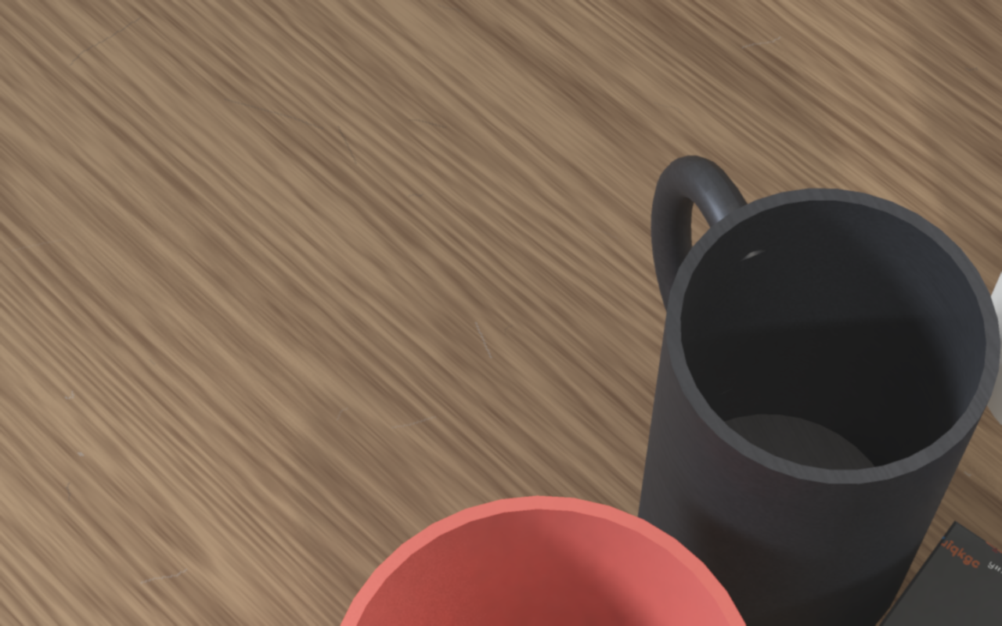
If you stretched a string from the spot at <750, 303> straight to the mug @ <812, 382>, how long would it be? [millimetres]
Roughly 48 mm
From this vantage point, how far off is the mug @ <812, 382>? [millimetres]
Roughly 515 mm
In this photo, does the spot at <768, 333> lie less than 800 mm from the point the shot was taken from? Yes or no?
Yes
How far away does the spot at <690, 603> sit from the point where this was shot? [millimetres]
Roughly 436 mm
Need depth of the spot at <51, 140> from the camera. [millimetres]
Roughly 580 mm
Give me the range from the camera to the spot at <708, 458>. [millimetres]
Roughly 426 mm
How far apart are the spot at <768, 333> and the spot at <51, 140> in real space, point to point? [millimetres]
Roughly 216 mm
